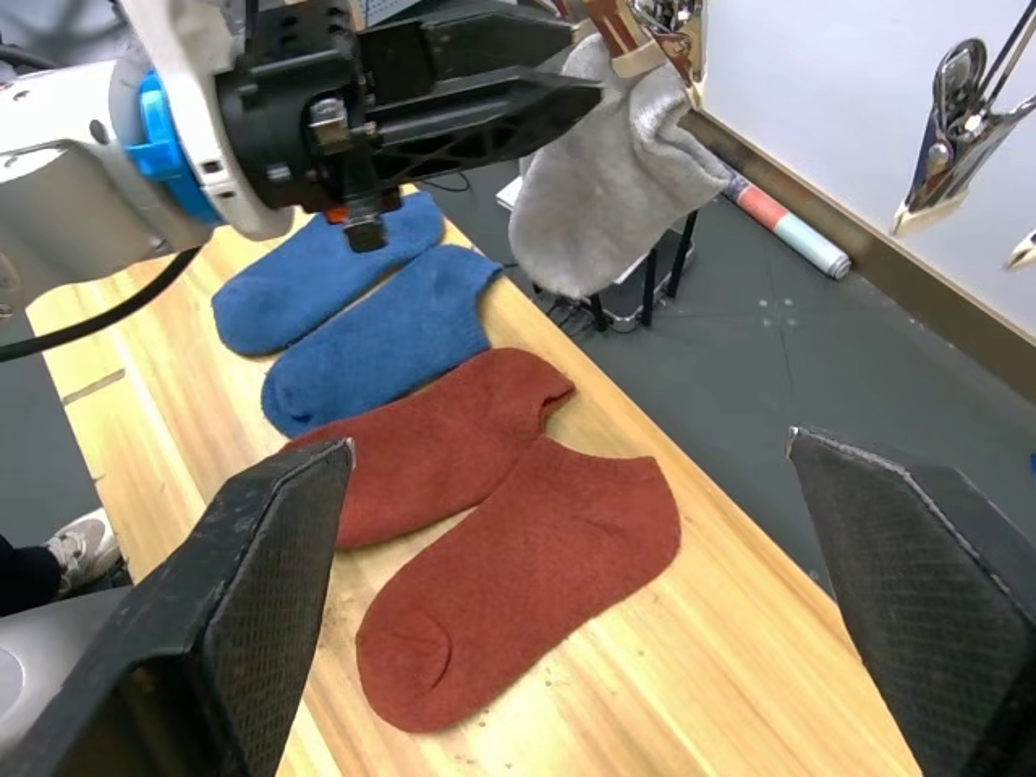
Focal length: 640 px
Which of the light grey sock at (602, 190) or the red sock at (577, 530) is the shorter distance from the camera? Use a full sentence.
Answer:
When the light grey sock at (602, 190) and the red sock at (577, 530) are compared by distance to the camera, the closer is the light grey sock.
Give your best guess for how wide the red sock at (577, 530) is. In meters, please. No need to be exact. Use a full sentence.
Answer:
A grasp on the red sock at (577, 530) requires a jaw opening of about 0.08 m.
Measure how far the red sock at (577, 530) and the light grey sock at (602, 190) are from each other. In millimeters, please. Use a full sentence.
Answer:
As the crow flies, the red sock at (577, 530) to the light grey sock at (602, 190) is 177 mm.
